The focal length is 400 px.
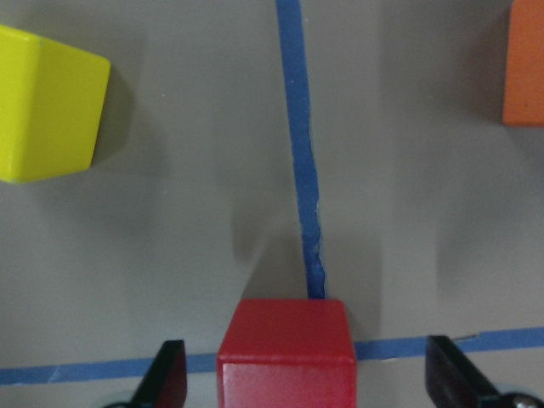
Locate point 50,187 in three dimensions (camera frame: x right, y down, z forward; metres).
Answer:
(-0.103, -0.008, 0.182)

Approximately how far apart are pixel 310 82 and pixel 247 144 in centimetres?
3.7

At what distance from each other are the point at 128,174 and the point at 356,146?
102mm

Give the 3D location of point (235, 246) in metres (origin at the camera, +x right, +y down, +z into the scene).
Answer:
(-0.017, 0.019, 0.181)

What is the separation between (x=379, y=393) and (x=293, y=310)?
0.064m

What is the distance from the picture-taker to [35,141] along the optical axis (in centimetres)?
13.4

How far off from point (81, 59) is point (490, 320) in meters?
0.202

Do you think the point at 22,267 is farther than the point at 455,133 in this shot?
Yes

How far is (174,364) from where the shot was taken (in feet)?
0.430

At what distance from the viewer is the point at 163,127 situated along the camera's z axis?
173mm

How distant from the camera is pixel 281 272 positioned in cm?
18.2

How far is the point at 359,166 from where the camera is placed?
0.557 feet

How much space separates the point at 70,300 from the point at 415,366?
0.555ft

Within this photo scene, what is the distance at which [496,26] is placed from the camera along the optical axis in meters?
0.155

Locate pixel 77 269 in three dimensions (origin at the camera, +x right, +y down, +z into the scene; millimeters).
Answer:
(-94, 31, 190)

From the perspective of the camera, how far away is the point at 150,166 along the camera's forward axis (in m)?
0.177

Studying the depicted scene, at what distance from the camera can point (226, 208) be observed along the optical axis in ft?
0.585

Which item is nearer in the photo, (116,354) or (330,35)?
(330,35)

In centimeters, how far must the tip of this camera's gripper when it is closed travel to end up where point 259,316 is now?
2.2

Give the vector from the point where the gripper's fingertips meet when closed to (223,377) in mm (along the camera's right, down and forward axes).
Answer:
(-30, 4, -19)

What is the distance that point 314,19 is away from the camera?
0.160 meters

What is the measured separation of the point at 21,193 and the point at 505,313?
0.750ft

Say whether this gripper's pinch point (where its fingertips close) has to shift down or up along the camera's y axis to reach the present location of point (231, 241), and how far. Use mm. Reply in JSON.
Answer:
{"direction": "up", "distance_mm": 40}

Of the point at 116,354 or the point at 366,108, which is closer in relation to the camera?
the point at 366,108

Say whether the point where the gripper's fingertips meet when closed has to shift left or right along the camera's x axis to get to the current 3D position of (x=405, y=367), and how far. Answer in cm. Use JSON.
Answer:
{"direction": "right", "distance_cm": 5.0}
